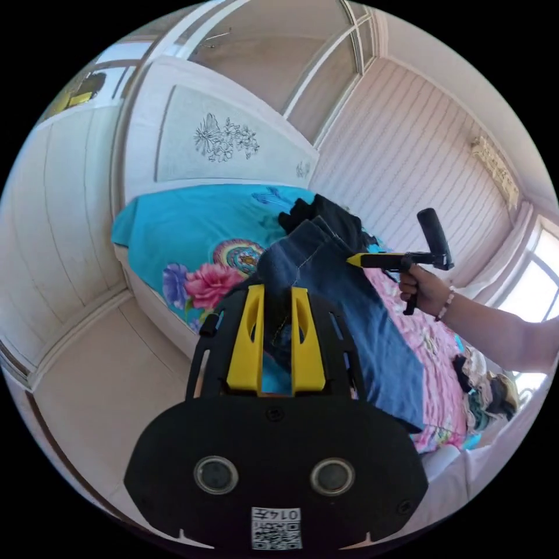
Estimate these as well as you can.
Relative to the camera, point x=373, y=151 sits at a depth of 1.67 m.
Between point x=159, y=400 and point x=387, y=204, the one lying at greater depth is point x=387, y=204.
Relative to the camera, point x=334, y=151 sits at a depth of 1.92 m.
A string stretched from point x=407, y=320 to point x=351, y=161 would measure 2.36 m.
